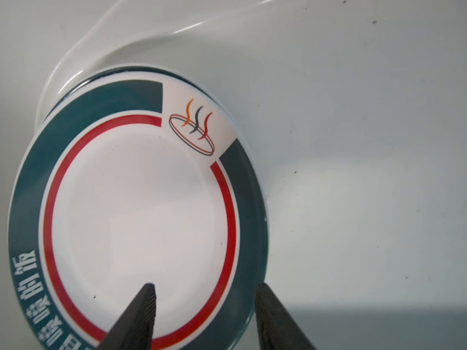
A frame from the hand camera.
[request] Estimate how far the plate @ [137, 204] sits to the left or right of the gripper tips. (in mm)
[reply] 50 mm left or so.
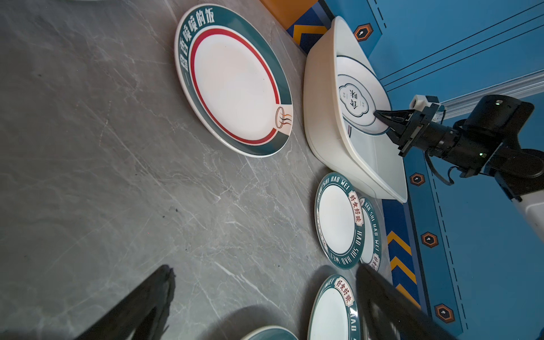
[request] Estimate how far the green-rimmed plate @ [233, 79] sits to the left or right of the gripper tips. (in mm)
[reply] 44 mm left or so.
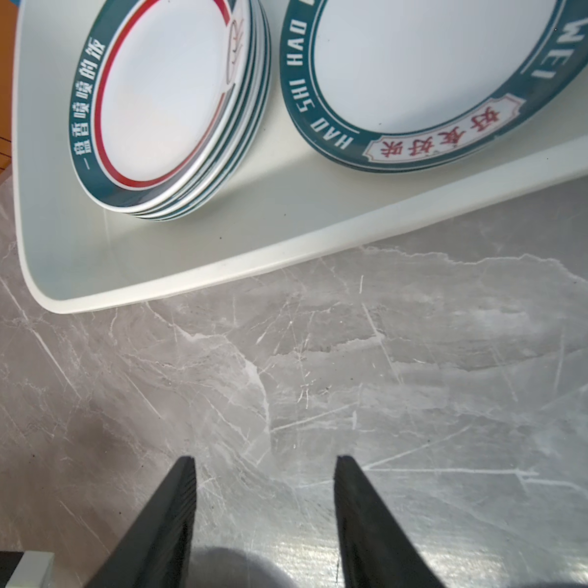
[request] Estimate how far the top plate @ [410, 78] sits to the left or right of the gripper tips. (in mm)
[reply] 93 mm right or so.
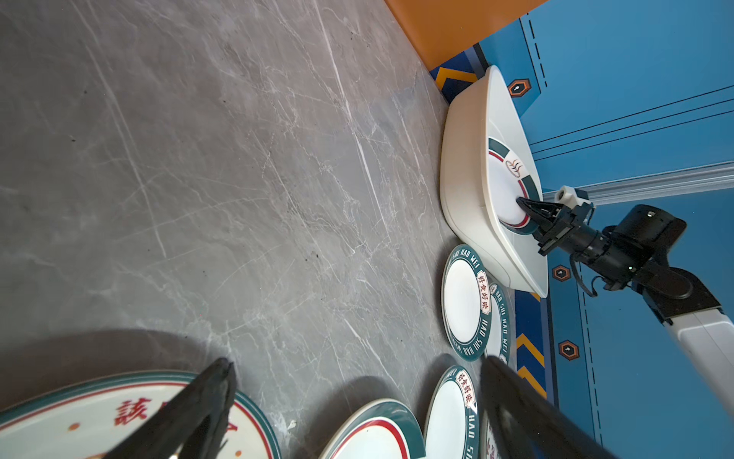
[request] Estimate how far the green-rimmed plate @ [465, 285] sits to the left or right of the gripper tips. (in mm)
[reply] 204 mm right or so.
